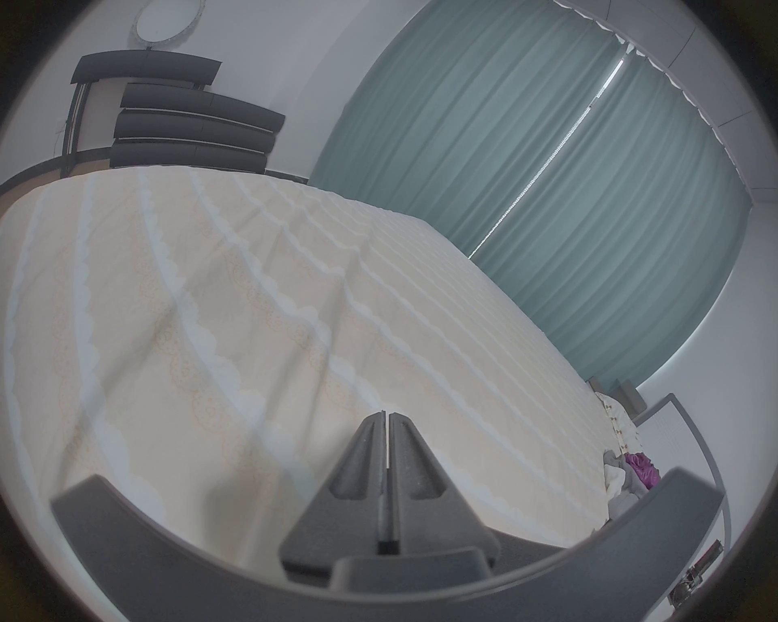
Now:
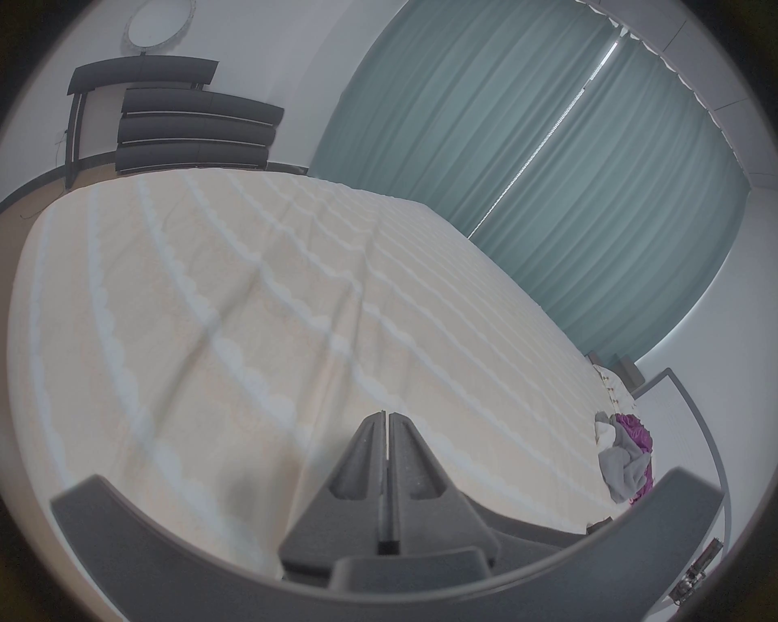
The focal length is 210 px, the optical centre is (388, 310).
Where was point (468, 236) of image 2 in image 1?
[468, 256]
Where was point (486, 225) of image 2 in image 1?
[487, 246]
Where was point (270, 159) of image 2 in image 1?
[268, 167]
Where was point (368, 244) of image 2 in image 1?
[351, 263]
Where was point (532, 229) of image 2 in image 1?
[534, 250]
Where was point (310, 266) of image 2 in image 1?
[257, 296]
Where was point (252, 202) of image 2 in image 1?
[208, 205]
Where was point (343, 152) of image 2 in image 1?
[343, 163]
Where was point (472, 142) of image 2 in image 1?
[475, 159]
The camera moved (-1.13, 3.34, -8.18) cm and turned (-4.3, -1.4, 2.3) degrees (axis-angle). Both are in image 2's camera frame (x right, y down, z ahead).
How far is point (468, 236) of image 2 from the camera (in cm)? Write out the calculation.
Same point in image 1: (468, 256)
Lens distortion: small
Without the rotation = (468, 256) rotated by (4.3, 1.4, -2.3) degrees = (473, 235)
Parallax in x = 473 - 468 = 5 px, too small to triangulate
Estimated depth: about 135.3 cm
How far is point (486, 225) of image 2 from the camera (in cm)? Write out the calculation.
Same point in image 1: (487, 246)
Lens distortion: too large to triangulate
Estimated depth: about 126.9 cm
